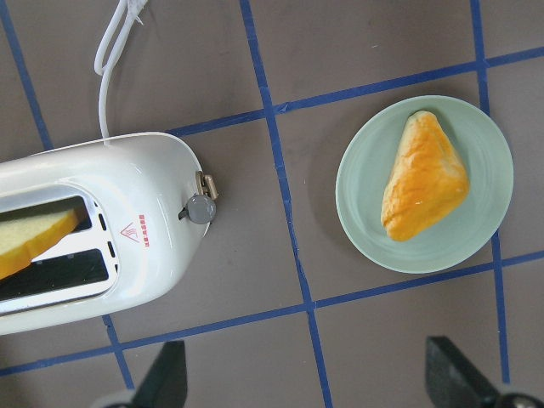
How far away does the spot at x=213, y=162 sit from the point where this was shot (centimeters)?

That's 44.3 centimeters.

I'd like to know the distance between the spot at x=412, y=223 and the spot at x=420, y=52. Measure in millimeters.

Around 187 millimeters.

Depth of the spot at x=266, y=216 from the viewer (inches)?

Roughly 18.1 inches from the viewpoint.

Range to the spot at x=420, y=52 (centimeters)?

Looks like 42.5 centimeters.

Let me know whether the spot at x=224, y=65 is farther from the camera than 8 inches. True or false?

true

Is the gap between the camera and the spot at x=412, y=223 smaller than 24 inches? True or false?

true

